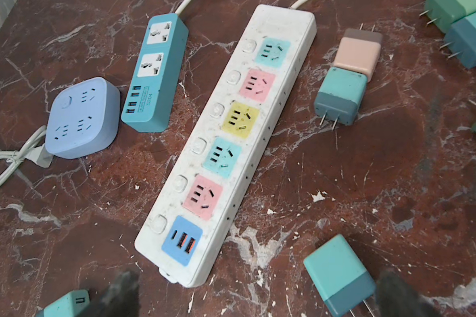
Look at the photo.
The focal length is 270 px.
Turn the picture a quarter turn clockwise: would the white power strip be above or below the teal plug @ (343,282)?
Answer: above
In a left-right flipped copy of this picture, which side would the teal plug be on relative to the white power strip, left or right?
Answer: left
